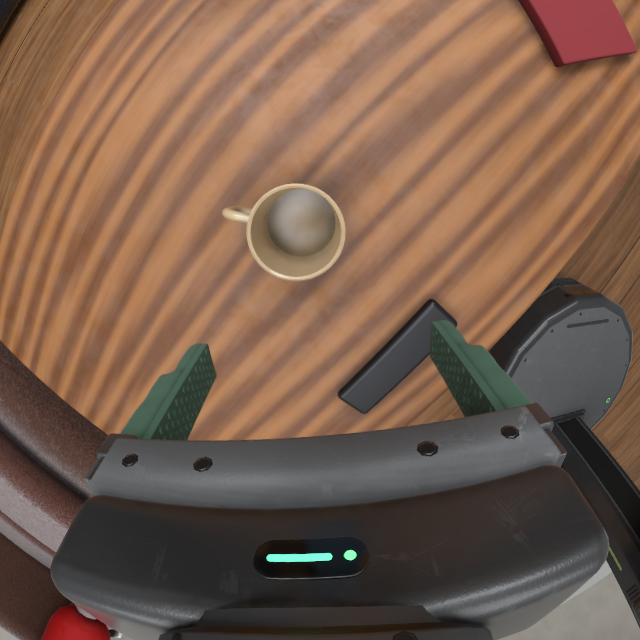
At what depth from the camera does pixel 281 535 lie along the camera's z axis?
50mm

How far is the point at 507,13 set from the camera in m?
0.270

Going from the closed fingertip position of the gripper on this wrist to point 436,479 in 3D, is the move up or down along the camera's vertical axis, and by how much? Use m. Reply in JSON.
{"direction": "down", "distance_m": 0.017}

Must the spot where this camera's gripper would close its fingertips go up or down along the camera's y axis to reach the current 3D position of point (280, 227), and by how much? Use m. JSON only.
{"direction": "up", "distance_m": 0.129}

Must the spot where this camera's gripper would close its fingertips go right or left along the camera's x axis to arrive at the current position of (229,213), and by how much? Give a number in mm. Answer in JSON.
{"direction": "left", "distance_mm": 91}

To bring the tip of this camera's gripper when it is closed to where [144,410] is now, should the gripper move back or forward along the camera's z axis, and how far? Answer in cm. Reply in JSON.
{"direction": "back", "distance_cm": 5.4}

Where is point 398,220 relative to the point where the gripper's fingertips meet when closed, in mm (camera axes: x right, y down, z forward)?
(99, -140, 234)

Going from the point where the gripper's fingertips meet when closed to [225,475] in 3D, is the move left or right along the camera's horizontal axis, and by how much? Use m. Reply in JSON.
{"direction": "left", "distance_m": 0.020}

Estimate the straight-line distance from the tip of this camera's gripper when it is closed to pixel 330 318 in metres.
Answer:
0.287

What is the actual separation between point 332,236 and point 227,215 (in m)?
0.137

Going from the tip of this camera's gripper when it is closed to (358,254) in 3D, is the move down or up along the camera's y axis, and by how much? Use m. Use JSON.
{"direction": "up", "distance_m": 0.098}

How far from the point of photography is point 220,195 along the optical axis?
1.267 ft

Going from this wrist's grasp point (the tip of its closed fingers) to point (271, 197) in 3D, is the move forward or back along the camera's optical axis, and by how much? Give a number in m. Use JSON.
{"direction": "forward", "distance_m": 0.160}

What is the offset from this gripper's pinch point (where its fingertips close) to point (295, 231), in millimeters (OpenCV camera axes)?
(-30, -124, 236)

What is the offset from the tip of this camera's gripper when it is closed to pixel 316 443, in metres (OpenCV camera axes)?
(-0.001, 0.013, -0.091)

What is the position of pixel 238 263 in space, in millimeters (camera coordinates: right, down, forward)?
(-106, -74, 421)

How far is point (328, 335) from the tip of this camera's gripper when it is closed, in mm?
296

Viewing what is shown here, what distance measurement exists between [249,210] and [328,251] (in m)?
0.104

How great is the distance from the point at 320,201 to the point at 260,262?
122 mm

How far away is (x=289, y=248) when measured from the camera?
407mm
